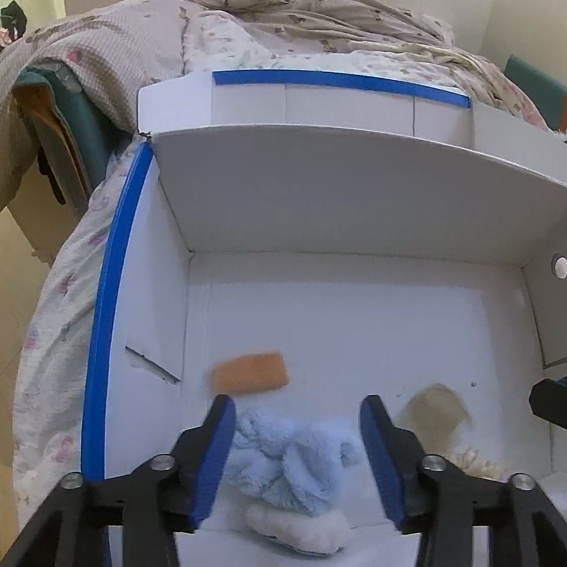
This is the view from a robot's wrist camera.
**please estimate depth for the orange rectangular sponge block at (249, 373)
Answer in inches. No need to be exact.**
8 inches

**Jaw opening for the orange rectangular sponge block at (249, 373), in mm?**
29 millimeters

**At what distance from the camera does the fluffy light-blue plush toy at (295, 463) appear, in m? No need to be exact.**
0.16 meters

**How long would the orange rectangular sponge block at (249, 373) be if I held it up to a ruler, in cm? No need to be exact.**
6 centimeters

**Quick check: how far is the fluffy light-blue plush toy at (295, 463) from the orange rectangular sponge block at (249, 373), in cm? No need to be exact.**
7 centimeters

